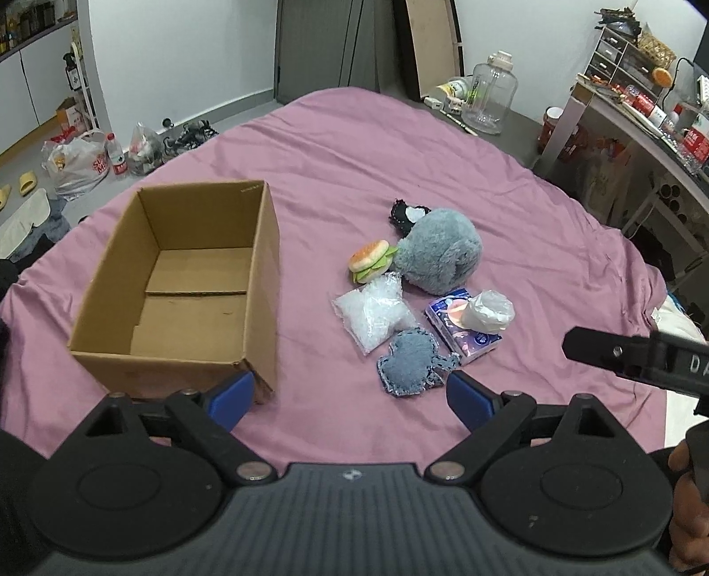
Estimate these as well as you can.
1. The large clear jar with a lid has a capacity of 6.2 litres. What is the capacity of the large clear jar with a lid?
The large clear jar has a capacity of 6.2 litres.
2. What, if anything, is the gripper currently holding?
Nothing
3. In the actual world, the point at x=625, y=395 is how far from the box seen at x=185, y=284? Give it in metres.
0.554 meters
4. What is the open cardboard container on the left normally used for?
Storing or shipping items
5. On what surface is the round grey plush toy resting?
A pink cloth-covered surface
